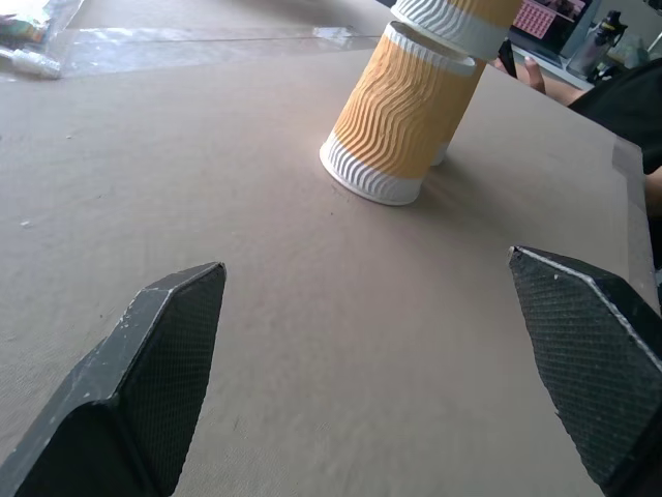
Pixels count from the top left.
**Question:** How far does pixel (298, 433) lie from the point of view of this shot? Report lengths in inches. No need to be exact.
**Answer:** 5 in

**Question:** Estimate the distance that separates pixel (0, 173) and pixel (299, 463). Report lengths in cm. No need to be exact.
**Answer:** 18 cm

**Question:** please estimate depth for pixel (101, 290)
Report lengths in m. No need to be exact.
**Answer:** 0.15 m

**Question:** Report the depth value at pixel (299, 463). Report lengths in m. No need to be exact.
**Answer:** 0.13 m

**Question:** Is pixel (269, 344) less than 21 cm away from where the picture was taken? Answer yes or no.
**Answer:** Yes

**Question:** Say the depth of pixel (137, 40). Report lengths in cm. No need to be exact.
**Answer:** 32 cm

